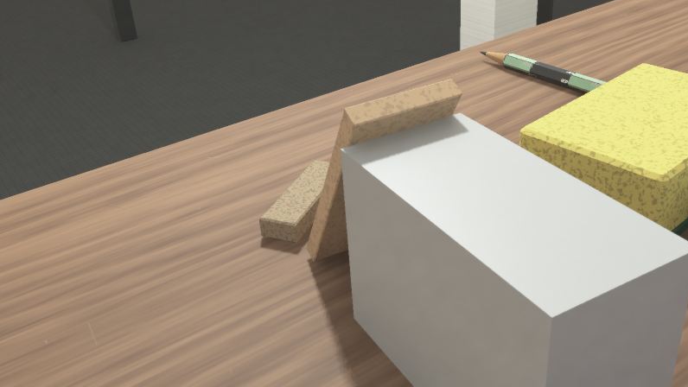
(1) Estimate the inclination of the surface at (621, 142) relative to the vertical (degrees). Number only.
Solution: 90
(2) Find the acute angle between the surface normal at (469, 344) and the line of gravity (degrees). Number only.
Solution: 90
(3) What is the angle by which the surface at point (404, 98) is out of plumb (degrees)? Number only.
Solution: 60
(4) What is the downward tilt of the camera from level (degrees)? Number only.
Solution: 30
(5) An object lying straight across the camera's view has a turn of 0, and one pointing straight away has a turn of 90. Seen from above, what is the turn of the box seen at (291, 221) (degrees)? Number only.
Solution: 67
